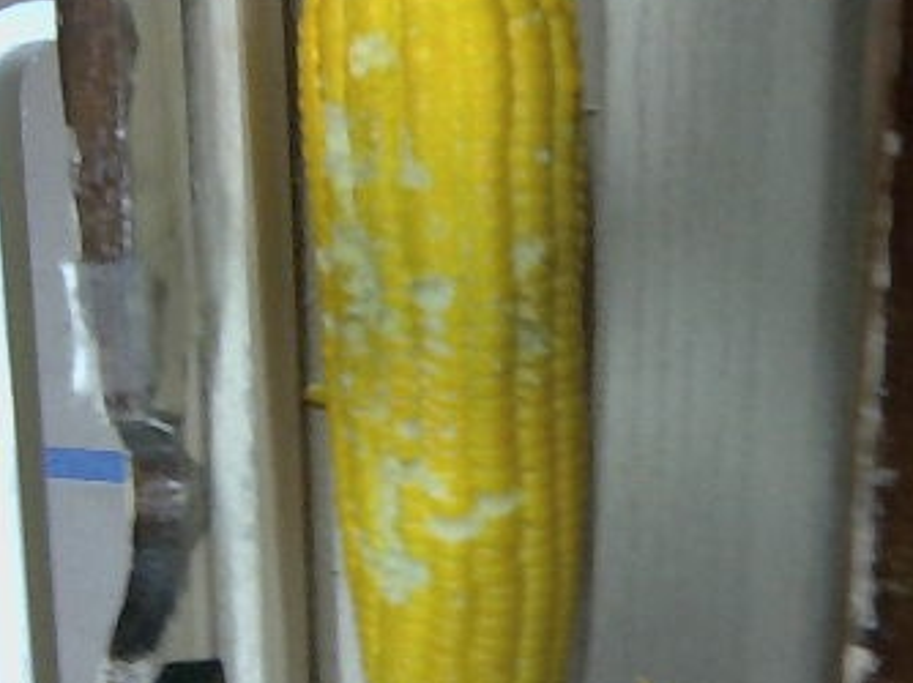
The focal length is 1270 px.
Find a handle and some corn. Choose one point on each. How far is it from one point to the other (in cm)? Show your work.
Handle: at (12, 36), depth ≈ 22.3 cm
Corn: at (435, 28), depth ≈ 21.5 cm
Offset in the image plane ≈ 7.5 cm
Depth offset = 22.3 − 21.5 = 0.8 cm
Distance = √(offset in the image plane² + depth offset²) = √(7.5² + 0.8²) = 7.5 cm
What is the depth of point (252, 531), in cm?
22.9
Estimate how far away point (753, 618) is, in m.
0.27
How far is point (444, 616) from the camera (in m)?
0.23
